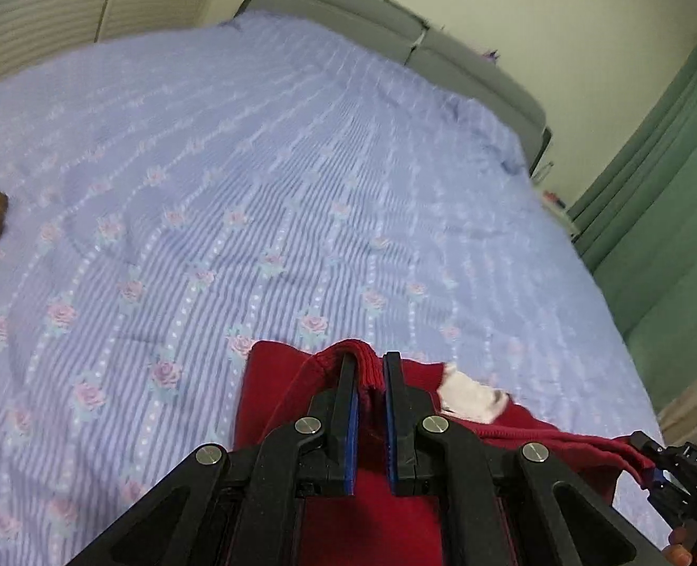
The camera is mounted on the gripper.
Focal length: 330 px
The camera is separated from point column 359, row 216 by 39.6 cm.
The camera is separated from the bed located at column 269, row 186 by 35.7 cm.
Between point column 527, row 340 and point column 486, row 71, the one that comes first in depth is point column 527, row 340.
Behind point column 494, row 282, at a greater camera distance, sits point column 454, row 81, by 89.9 cm.
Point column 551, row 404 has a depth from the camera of 34.2 cm.
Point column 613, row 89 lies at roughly 129.4 cm from the camera.
